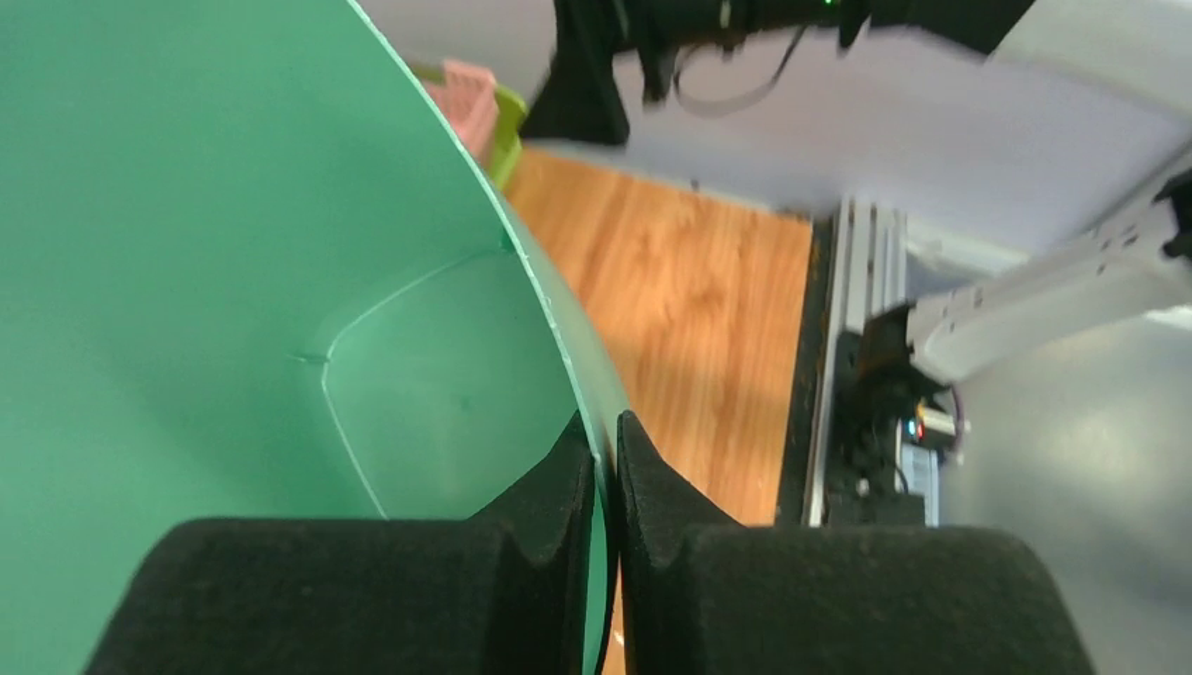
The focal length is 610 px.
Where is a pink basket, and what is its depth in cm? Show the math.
Position in the image: (465, 94)
Endpoints: (444, 61), (492, 130)
Apparent size = √((492 − 444)² + (130 − 61)²) = 84 px
Physical size ≈ 9.4 cm
Distance = focal length × physical size ÷ apparent size = 610 × 9.4 ÷ 84 = 68.3 cm
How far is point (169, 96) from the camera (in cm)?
18.3
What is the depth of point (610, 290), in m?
0.710
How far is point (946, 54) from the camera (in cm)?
62.9
